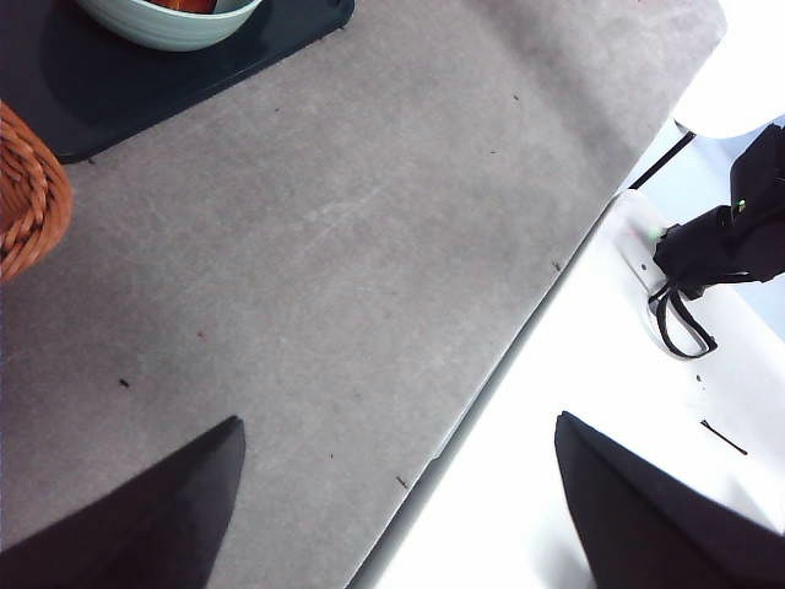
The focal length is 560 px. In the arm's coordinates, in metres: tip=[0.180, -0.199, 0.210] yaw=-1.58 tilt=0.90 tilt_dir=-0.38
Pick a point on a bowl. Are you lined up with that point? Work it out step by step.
Bowl: at (164, 19)
Spot straight below the gripper: (246, 509)
Gap right in the image ≈ -0.081 m
Gap up in the image ≈ 0.225 m
Image right, in the arm's axes = (cos(yaw), sin(yaw)) = (cos(-1.58), sin(-1.58)) = (-0.009, -1.000)
Image up, in the arm's axes = (-sin(yaw), cos(yaw)) = (1.000, -0.009)
Move = gap right × image right + gap up × image up = -0.081 × (-0.009, -1.000) + 0.225 × (1.000, -0.009) = (0.226, 0.079) m
Target = tip + move = (0.180, -0.199) + (0.226, 0.079) = (0.406, -0.120) m
Distance to move = √(0.226² + 0.079²) = 0.239 m
Lined up (within 0.02 m)? 0.239 ≥ 0.02, so no
